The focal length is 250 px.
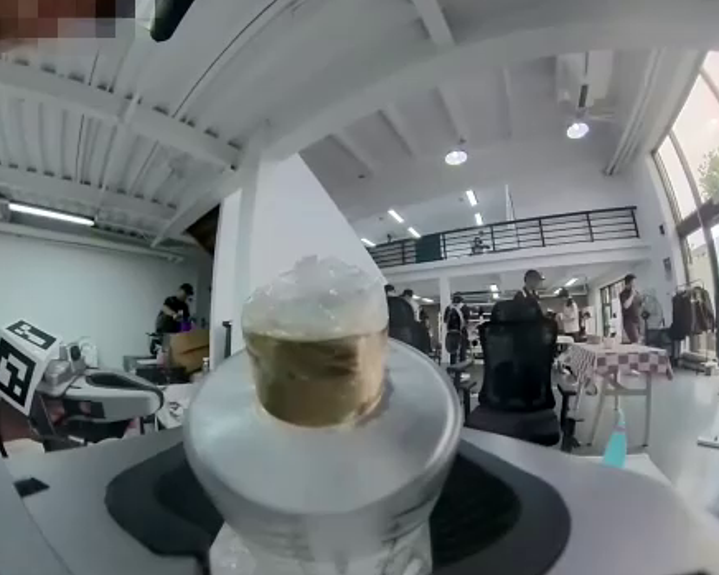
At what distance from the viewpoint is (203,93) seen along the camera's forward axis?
1.379 metres

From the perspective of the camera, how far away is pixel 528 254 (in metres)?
5.373

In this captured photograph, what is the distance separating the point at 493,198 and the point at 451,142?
1.896 m

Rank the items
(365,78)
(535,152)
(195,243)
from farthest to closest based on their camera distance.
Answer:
(535,152) > (195,243) > (365,78)

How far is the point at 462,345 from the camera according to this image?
4648 millimetres

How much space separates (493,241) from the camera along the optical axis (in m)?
6.044

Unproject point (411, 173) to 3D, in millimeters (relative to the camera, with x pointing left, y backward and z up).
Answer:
(-1534, -6889, 3278)

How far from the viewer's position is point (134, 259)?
339.6cm

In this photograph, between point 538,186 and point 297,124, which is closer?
point 297,124

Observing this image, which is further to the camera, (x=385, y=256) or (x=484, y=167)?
(x=385, y=256)

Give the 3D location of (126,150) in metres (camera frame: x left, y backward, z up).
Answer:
(2.252, -1.675, 1.415)

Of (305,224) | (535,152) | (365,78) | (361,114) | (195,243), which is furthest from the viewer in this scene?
(535,152)

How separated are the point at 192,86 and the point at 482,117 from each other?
614.7cm

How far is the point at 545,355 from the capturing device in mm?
1389

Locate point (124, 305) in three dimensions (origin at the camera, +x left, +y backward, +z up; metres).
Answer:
(4.008, -3.180, -0.266)

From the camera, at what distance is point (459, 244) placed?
6.568 metres

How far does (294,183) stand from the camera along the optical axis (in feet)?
10.676

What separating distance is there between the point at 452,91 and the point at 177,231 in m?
5.896

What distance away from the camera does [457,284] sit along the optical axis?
6.627 metres

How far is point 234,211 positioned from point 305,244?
3.556 ft

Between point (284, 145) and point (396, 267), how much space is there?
225.74 inches

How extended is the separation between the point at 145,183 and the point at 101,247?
6.318 ft

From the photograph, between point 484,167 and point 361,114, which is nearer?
point 361,114
